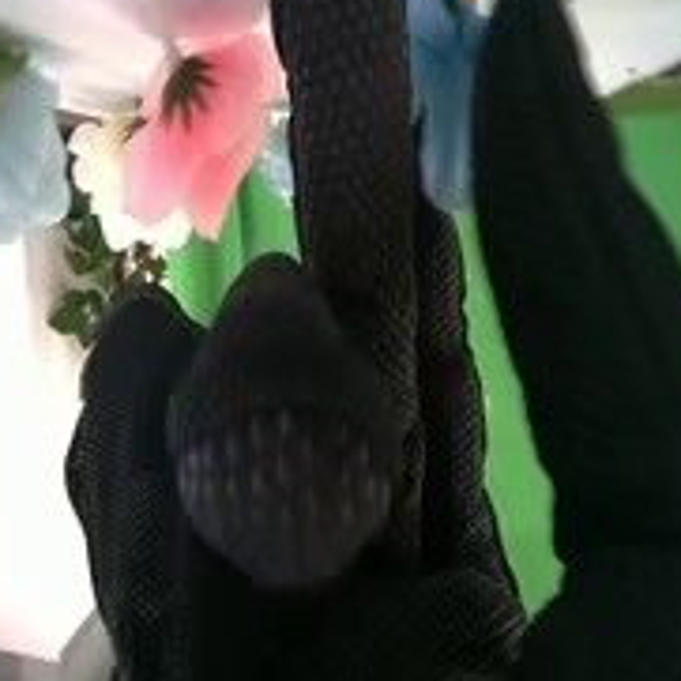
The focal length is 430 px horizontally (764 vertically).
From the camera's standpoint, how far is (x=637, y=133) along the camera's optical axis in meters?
1.043

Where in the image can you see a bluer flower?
[445,92]

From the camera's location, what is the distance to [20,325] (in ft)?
8.280

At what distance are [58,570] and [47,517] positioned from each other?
0.212 m

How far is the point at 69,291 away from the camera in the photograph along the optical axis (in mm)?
2688

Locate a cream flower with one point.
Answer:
(114,186)

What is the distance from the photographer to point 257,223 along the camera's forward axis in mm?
1310

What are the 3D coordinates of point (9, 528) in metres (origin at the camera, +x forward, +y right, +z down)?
(2.653, -2.177, 0.697)

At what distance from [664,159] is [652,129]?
0.049 m

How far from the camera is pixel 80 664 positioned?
280.3cm

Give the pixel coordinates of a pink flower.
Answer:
[216, 137]

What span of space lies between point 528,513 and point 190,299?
1.069m

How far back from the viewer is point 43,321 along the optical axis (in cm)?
258.9

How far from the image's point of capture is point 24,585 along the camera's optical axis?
2.687 meters

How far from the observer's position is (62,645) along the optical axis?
2702mm

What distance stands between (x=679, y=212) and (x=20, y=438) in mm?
3291

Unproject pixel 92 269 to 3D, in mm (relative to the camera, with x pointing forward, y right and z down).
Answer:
(2717, -1653, -267)
